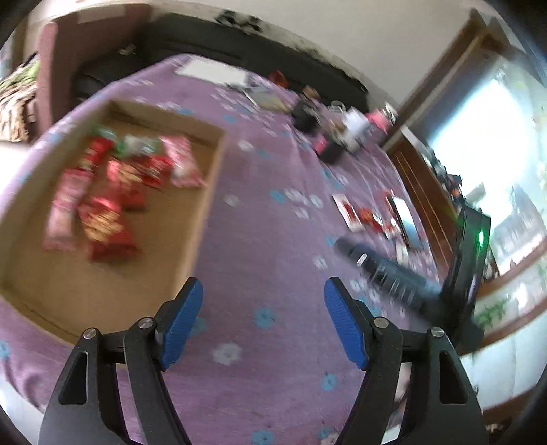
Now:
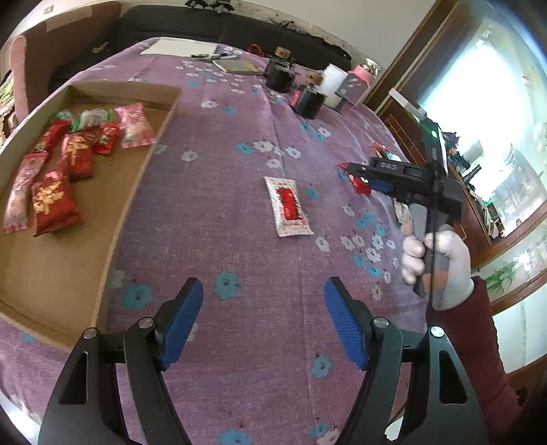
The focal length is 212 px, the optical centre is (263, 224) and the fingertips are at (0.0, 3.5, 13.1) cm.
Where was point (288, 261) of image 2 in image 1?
[310, 299]
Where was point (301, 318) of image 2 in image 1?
[316, 345]
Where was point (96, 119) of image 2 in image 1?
[144, 148]
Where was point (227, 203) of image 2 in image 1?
[264, 248]
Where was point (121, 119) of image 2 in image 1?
[168, 152]
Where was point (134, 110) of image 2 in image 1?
[181, 144]
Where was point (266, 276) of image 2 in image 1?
[293, 311]
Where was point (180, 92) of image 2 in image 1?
[224, 132]
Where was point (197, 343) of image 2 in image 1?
[239, 362]
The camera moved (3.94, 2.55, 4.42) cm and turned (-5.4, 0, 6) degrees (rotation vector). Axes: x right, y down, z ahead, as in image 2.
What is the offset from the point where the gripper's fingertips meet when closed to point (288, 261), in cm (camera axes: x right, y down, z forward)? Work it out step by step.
Same point in image 1: (310, 299)
Lens distortion: too large to triangulate
Depth ≈ 19.8 cm
Right of the camera = (x − centre x) × depth ÷ focal length = (288 − 263) × 19.8 ÷ 212 = 2.3 cm
Down from the camera = (y − centre y) × depth ÷ focal length = (261 − 224) × 19.8 ÷ 212 = 3.5 cm
Offset = (right, down, depth) − fingertips = (2.3, 3.5, 19.8) − (0.0, 3.5, 13.1) = (2.3, 0.0, 6.7) cm
If I closed now, would that point be between the fingertips? no
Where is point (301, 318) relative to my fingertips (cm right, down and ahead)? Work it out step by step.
Same point in image 1: (316, 345)
Lens distortion: too large to triangulate
Depth ≈ 17.1 cm
Right of the camera ≈ 3.3 cm
Down from the camera ≈ 8.3 cm
Offset = (right, down, depth) − fingertips = (3.3, 8.3, 17.1) − (0.0, 3.5, 13.1) = (3.3, 4.8, 4.0) cm
If I closed now, would that point be between the fingertips? no
